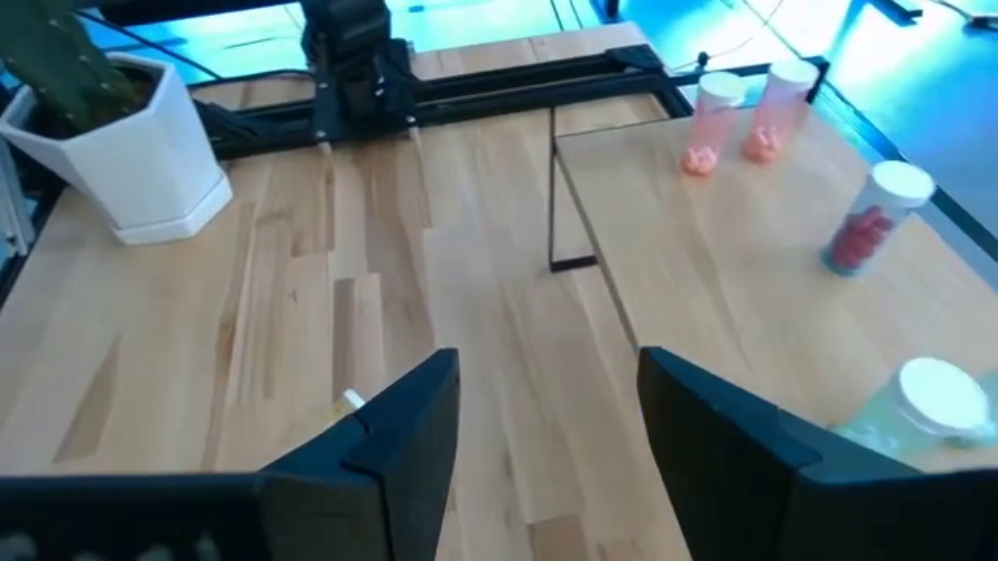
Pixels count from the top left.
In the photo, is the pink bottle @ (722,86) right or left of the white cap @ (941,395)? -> Left
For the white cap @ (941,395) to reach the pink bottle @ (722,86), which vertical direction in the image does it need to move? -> Up
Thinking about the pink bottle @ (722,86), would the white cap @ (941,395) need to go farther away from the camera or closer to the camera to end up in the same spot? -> Farther
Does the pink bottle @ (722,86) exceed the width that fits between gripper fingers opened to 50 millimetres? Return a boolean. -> False
